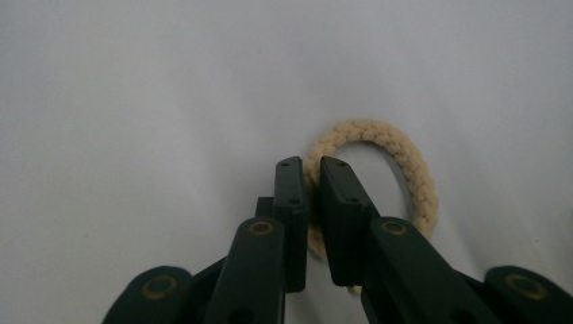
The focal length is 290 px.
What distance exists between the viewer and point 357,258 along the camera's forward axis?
74 mm

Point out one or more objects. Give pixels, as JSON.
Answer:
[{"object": "beige braided rope ring", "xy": [404, 169]}]

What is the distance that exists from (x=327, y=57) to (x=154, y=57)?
7.0 cm

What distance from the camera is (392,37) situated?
0.13 metres

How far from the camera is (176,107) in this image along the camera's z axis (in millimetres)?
113

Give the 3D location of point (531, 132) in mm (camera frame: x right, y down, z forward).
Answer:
(106, -12, 126)

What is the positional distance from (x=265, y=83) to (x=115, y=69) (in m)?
0.06

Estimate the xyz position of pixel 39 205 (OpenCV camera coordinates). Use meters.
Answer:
(-0.086, 0.015, 0.102)

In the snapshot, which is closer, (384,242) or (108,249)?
(384,242)

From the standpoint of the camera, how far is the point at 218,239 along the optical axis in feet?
0.35

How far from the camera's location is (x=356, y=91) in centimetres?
12.2

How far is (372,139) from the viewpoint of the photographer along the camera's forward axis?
0.340 ft

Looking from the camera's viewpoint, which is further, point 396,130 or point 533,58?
point 533,58

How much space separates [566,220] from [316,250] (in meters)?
0.11

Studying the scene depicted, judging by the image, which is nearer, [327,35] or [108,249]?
[108,249]

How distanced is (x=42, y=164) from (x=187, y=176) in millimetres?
51

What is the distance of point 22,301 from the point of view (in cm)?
9.7

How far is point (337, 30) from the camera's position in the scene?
12.6 cm
